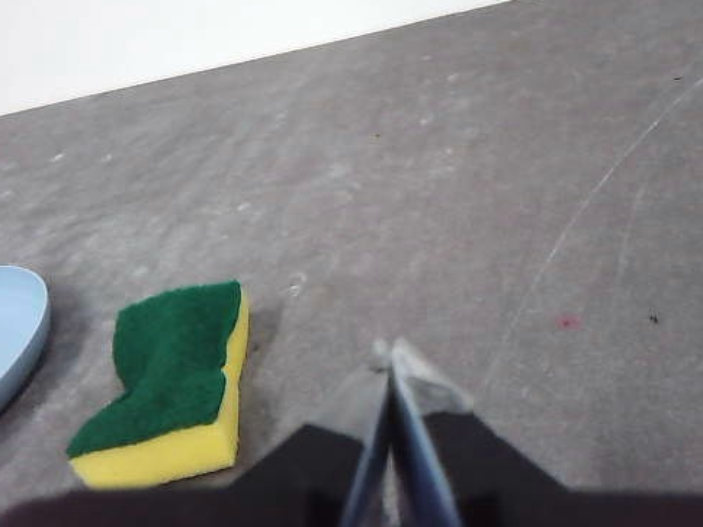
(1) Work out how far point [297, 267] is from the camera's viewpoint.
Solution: 40.3 centimeters
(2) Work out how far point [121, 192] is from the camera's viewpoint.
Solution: 57.9 centimeters
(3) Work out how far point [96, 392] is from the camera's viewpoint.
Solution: 36.3 centimeters
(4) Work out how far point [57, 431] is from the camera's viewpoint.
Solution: 34.7 centimeters
